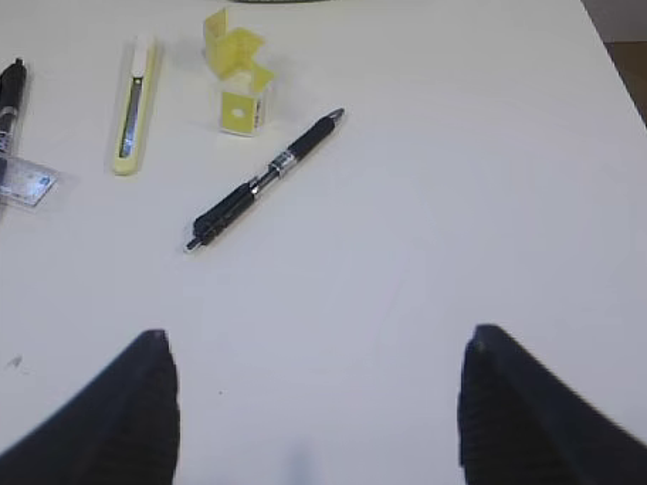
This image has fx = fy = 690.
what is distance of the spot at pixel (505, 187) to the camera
About 44.0 centimeters.
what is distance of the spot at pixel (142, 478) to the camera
About 9.8 centimeters.
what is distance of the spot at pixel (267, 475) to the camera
About 33.3 centimeters.
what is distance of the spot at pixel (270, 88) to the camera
About 48.6 centimeters.
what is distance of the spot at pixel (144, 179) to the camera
About 43.3 centimeters.
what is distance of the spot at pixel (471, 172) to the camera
About 44.7 centimeters.
